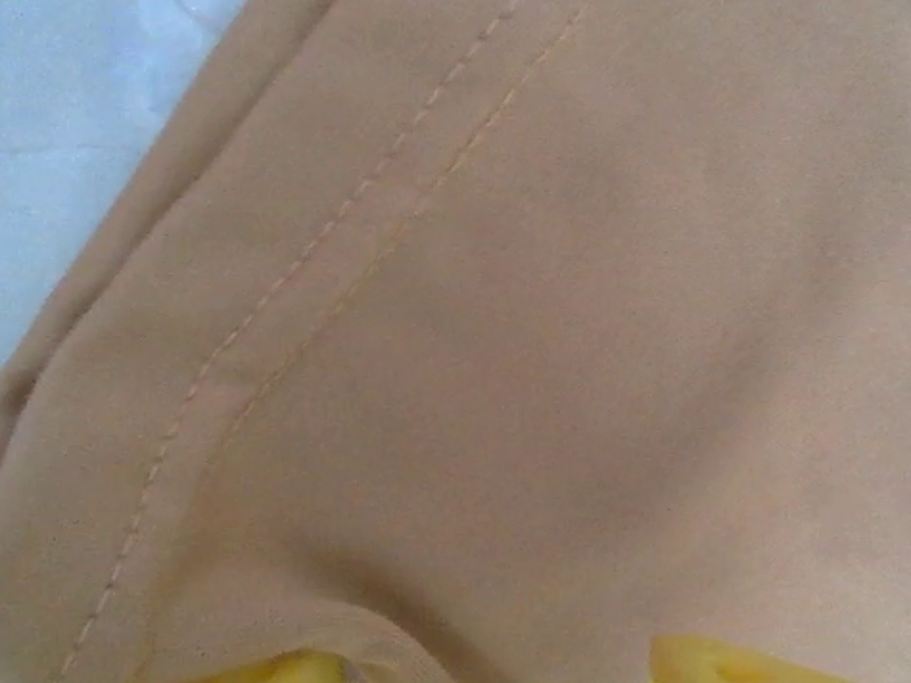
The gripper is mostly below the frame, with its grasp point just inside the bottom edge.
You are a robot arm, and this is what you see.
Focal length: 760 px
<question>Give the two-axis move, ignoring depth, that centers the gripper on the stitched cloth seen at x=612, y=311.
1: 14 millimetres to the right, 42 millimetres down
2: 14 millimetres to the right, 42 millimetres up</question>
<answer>2</answer>
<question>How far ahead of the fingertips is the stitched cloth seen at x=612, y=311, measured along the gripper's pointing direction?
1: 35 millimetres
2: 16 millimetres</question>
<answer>2</answer>
